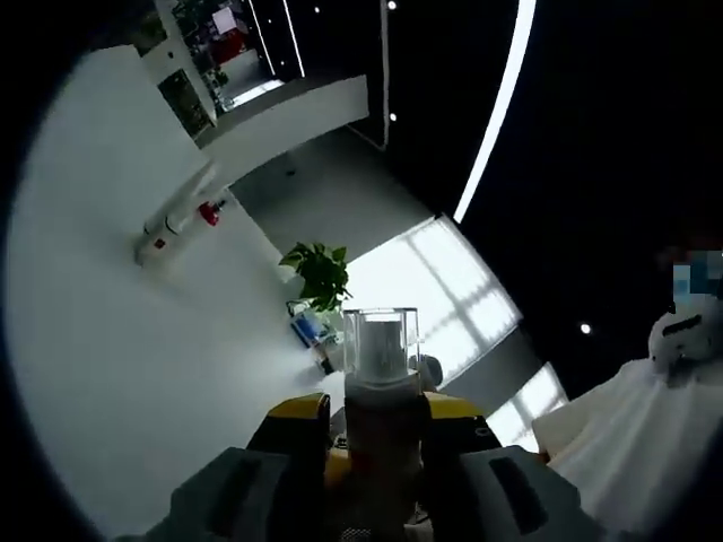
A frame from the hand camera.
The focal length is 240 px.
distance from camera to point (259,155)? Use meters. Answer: 2.3
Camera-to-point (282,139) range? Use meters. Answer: 2.3
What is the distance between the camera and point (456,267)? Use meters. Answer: 2.8
